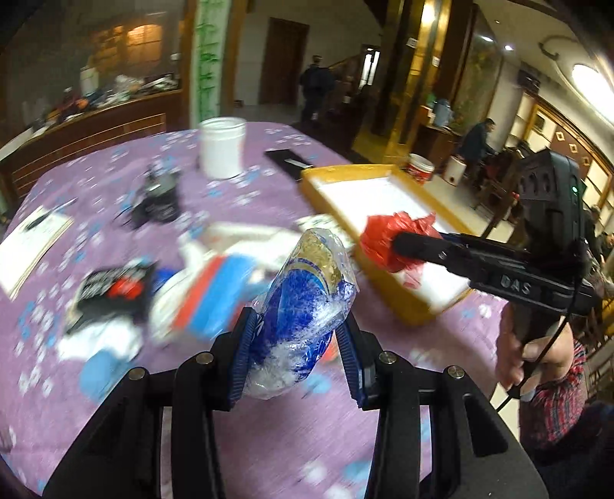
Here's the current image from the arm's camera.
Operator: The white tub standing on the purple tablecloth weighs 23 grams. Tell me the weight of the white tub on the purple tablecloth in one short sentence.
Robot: The white tub weighs 23 grams.
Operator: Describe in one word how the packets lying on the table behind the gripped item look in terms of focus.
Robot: Blurry
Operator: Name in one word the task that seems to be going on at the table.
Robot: Sorting
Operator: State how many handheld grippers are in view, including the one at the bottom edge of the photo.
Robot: There are two grippers in view.
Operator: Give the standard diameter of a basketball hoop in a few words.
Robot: 18 inches (about 46 cm)
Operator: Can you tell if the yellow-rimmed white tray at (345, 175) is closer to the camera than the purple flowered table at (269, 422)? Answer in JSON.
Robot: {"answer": false}
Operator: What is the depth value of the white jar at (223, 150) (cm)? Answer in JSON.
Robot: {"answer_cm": 38.1}
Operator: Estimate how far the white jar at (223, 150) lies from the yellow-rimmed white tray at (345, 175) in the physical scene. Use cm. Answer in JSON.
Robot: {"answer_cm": 23.8}
